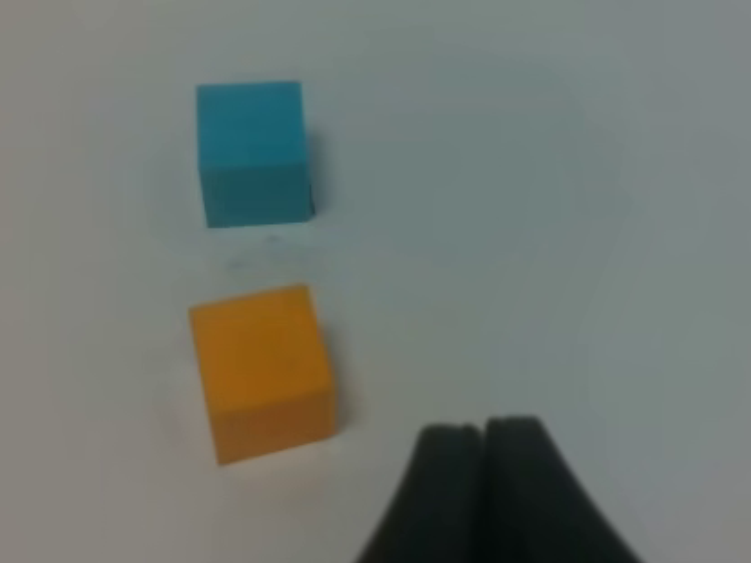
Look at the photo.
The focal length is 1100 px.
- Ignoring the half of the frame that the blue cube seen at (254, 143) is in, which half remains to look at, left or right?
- right
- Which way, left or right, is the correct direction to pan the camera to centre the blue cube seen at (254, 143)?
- left
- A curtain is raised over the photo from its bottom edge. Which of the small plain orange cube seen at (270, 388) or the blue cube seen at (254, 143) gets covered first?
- the small plain orange cube
